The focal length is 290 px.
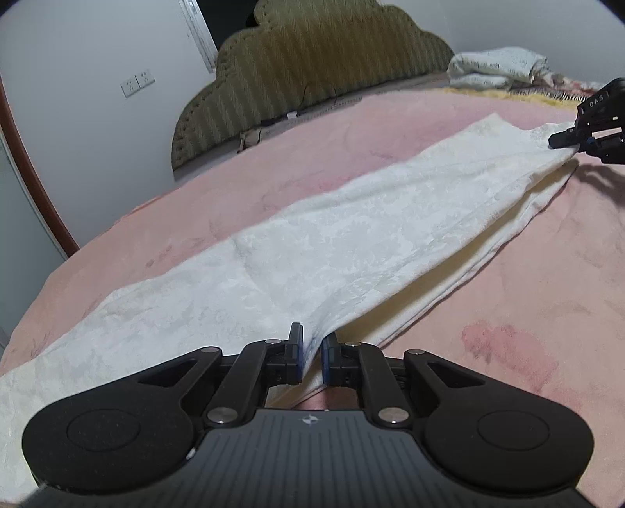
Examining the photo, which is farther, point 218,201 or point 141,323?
point 218,201

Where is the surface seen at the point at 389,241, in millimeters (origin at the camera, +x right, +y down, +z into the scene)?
(53, -16, 190)

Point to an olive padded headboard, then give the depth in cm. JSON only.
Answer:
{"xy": [313, 67], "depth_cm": 122.2}

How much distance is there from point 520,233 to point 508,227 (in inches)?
0.62

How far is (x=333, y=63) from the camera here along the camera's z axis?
1.243 m

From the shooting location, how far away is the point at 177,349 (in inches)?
6.95

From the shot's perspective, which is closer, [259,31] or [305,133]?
[305,133]

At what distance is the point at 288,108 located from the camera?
50.69 inches

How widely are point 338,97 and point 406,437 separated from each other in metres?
1.580

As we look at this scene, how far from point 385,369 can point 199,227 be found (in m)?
0.357

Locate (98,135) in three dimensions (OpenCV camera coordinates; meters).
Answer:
(-1.016, -0.621, 1.022)

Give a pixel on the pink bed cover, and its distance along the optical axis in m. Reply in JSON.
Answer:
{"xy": [488, 297], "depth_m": 0.139}

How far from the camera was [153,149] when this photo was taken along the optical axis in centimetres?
117.0

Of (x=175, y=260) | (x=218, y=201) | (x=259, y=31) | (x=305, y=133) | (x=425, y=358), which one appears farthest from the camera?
(x=259, y=31)

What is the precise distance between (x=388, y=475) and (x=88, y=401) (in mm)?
74

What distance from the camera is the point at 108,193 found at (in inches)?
45.71

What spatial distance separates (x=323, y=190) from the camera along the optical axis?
335 millimetres

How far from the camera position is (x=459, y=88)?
769mm

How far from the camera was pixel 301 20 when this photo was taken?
1.080 meters
